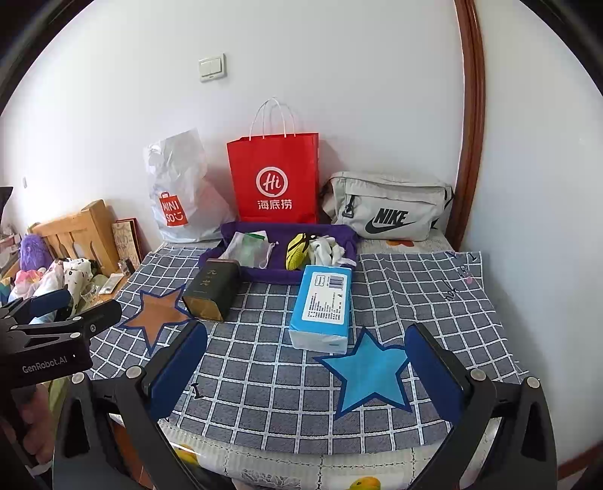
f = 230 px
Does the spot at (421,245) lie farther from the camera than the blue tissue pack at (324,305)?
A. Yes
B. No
A.
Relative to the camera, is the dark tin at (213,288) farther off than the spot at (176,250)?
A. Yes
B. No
B.
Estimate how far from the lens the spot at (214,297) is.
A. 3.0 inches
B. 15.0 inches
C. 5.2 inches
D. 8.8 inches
B.
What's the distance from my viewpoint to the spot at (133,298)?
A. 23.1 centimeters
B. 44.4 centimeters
B.
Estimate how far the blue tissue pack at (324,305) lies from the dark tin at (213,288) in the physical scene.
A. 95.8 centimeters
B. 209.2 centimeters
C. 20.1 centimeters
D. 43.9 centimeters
C.
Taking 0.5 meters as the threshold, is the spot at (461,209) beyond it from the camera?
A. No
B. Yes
B.
